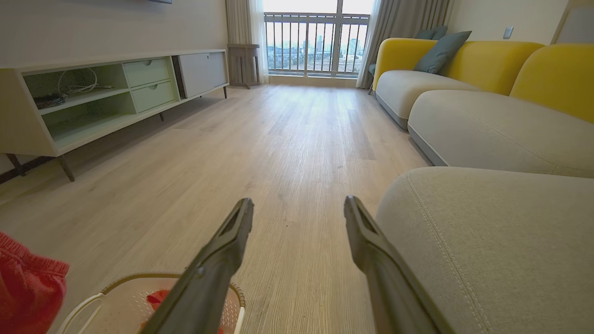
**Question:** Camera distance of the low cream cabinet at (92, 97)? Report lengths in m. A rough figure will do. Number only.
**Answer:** 1.1

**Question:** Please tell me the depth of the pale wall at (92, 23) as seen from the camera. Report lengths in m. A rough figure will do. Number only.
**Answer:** 1.4

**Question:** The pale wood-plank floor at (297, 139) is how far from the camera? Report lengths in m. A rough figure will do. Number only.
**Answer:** 1.6

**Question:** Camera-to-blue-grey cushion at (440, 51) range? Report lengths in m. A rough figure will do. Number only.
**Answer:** 2.2

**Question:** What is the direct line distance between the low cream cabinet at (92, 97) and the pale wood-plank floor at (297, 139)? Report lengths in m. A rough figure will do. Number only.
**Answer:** 1.1

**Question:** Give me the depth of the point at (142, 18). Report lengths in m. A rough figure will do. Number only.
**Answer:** 1.8

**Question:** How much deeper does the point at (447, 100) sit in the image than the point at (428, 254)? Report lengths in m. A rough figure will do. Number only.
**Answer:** 0.9

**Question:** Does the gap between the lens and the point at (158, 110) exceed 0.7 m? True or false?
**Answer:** true

